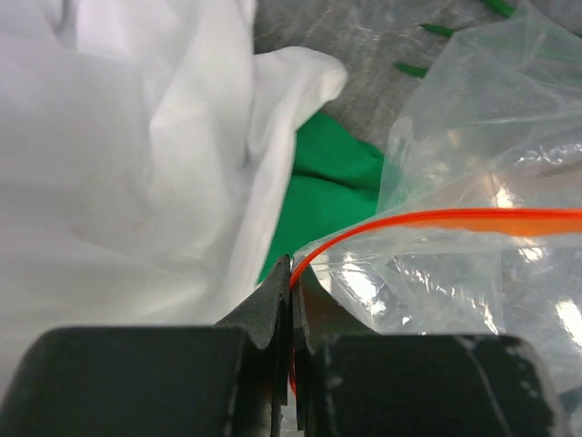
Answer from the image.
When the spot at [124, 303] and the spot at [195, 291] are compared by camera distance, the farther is the spot at [195, 291].
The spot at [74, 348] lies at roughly 0.033 meters from the camera.
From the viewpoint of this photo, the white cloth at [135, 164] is 0.205 meters away.
